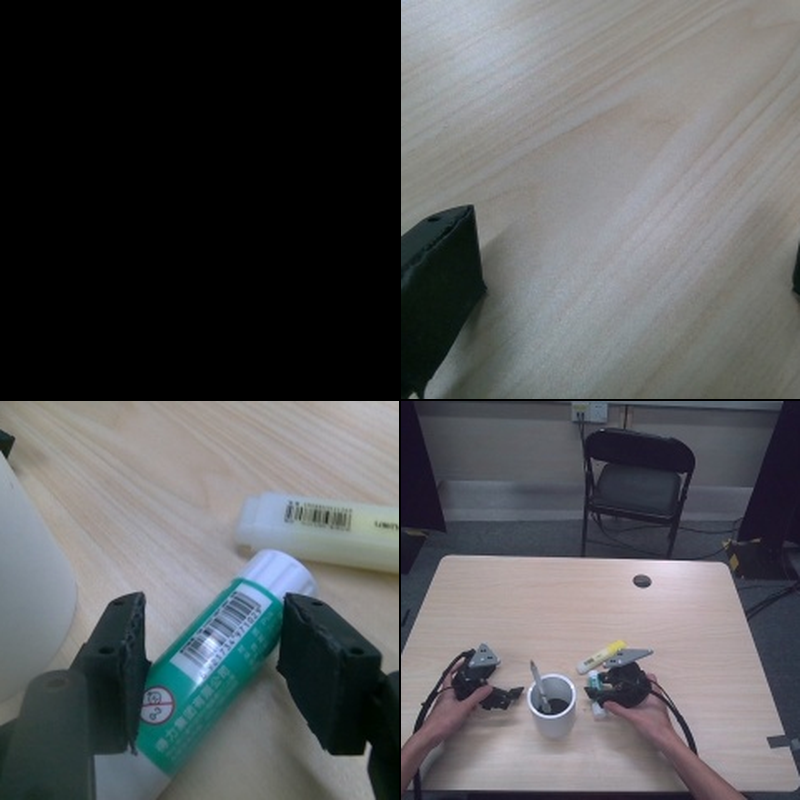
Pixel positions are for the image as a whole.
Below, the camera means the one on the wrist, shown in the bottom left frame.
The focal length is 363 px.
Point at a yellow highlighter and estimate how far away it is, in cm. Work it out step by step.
Pixel: (386, 539)
Edge pixels: (384, 571), (390, 509)
Span in pixels = √((390 - 384)² + (571 - 509)²) = 62 px
Actual span ≈ 2.3 cm
Depth = focal length × actual span / span in pixels = 363 × 2.3 / 62 = 13.5 cm
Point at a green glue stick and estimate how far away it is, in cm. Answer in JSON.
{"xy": [216, 657], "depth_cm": 10.5}
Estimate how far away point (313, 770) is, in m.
0.105
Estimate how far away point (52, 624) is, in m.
0.126
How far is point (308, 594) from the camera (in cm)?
10.4
